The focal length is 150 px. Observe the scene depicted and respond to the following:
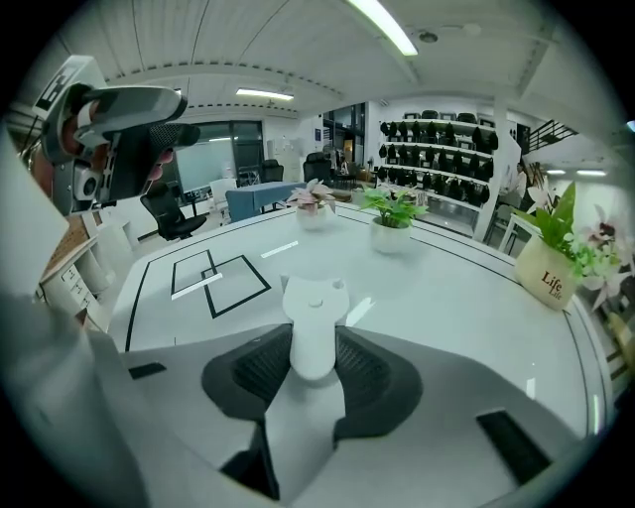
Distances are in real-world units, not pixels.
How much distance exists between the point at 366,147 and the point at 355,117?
1.53m

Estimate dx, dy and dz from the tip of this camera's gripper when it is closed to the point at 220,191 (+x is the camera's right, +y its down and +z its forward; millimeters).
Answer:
(-1912, -1262, 2500)

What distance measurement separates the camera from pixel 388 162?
2.51 meters

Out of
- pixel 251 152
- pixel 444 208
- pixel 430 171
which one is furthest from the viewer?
pixel 251 152

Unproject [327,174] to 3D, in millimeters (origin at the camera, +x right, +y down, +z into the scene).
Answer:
(194, -1260, 2259)

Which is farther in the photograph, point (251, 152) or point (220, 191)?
point (251, 152)

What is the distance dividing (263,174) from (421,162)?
9.977 ft

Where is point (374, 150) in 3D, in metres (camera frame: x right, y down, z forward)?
(3.121, -5.414, 6.780)

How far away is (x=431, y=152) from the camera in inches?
71.07

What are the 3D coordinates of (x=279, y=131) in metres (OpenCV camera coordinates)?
(-1.143, -3.765, 3.866)

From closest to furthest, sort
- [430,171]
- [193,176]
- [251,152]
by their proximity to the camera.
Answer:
[430,171] → [193,176] → [251,152]

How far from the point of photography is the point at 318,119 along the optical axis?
451.0cm

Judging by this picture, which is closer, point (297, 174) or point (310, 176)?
point (310, 176)

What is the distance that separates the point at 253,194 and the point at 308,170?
1457 millimetres

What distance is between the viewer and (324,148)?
5085 mm

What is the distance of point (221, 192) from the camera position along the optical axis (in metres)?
2.62

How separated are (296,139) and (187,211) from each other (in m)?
3.88

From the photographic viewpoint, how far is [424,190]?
221.9 centimetres

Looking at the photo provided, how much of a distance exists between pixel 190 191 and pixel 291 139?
132.05 inches

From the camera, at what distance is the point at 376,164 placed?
287.41 inches

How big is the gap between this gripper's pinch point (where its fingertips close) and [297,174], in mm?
5221

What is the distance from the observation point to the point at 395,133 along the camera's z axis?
2.12 m

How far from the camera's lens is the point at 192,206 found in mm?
1727

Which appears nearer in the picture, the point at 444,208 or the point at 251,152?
the point at 444,208

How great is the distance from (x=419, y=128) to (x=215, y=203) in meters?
3.85

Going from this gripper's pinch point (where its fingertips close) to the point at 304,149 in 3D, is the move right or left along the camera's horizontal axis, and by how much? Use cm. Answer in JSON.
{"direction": "left", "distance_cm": 39.3}
